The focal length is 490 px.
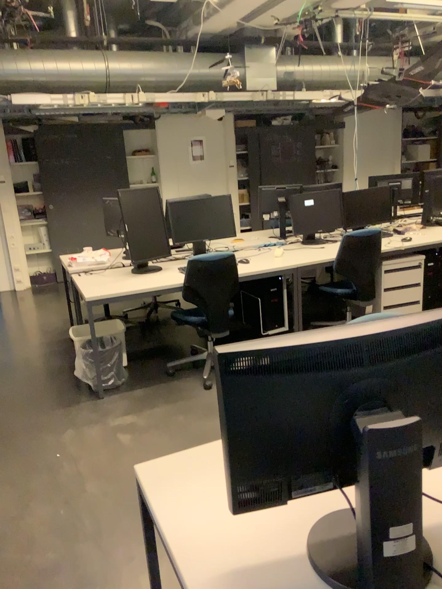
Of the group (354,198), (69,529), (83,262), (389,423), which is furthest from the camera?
(354,198)

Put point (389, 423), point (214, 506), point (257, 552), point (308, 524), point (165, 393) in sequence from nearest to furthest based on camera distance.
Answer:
1. point (389, 423)
2. point (257, 552)
3. point (308, 524)
4. point (214, 506)
5. point (165, 393)

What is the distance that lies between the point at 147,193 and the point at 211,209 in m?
0.60

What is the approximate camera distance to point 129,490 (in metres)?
2.40

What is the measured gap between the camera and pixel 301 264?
3.80 m

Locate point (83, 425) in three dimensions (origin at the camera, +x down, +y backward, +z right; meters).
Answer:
(0.85, -3.01, -0.84)

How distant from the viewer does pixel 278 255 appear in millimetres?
4070

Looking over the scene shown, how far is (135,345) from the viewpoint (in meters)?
4.07

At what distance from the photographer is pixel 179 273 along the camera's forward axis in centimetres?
363

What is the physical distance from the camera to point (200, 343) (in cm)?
383

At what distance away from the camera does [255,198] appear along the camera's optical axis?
4973 mm

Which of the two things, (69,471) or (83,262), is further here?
(83,262)

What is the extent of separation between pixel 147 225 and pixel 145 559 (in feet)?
8.65

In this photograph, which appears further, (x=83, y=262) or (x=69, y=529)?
(x=83, y=262)

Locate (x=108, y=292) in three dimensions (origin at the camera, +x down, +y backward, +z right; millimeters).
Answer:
(28, -3266, -747)

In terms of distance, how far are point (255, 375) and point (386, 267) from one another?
360cm

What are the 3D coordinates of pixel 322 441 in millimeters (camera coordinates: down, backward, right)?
(294, -935, 196)

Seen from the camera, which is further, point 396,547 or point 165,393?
point 165,393

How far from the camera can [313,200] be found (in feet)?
14.7

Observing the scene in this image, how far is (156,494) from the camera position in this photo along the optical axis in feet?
4.00

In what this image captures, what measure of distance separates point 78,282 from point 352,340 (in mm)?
2909

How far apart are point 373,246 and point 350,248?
0.17 metres

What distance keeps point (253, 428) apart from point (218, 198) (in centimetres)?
338
